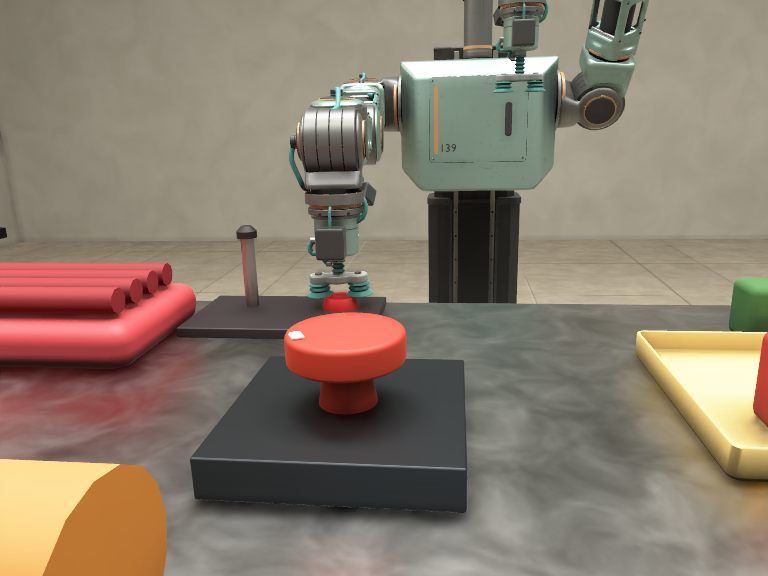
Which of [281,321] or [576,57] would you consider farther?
[576,57]

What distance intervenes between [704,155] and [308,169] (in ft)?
18.165

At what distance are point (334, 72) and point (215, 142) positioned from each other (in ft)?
4.311

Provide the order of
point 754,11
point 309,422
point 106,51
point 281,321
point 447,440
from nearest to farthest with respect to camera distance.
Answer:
1. point 447,440
2. point 309,422
3. point 281,321
4. point 754,11
5. point 106,51

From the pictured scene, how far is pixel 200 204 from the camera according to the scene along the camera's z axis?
19.505ft

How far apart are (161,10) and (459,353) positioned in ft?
19.387

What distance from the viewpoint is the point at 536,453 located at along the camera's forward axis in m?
0.425

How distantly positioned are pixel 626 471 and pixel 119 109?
6.284 meters

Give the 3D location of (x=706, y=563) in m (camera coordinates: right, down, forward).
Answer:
(0.168, 0.144, 0.317)

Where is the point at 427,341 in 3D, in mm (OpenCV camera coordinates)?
(46, 57, 645)

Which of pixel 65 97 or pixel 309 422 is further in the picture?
pixel 65 97

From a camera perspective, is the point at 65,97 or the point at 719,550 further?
the point at 65,97

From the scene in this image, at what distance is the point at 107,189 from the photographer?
236.79 inches

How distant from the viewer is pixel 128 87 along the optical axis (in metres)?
5.721

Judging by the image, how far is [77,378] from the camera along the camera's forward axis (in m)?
0.573

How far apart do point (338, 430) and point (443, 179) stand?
96.8 cm

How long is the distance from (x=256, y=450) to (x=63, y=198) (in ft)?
21.623

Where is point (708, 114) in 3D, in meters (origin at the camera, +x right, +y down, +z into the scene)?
(2.779, -1.486, 5.209)

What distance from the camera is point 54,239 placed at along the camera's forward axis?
20.420ft

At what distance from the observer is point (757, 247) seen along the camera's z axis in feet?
16.766

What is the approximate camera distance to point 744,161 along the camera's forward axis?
207.70 inches

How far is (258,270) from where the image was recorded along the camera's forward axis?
15.665 feet

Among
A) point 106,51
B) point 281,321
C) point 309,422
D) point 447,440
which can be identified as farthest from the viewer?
point 106,51
